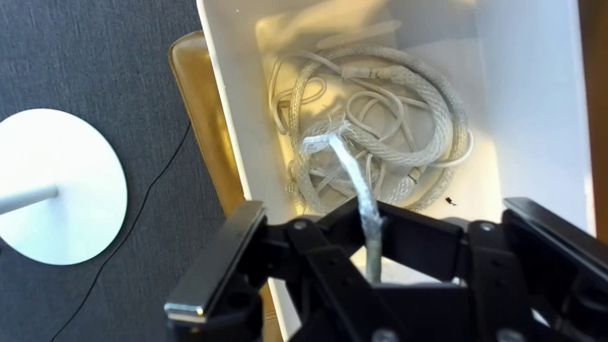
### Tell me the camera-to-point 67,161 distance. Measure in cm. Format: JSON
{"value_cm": 127}

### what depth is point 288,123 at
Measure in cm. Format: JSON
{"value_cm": 46}

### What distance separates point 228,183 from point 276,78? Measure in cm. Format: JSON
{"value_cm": 16}

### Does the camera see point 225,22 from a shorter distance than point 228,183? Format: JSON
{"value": true}

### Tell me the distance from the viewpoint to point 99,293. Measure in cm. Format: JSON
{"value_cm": 136}

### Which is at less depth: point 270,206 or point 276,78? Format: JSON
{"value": "point 270,206"}

